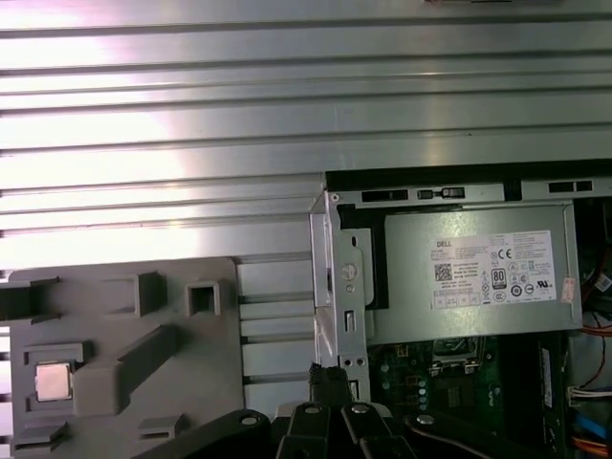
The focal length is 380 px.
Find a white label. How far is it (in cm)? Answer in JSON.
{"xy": [498, 268], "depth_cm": 22.7}
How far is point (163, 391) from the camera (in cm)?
36.3
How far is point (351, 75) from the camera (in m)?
0.39
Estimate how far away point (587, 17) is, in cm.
40.3
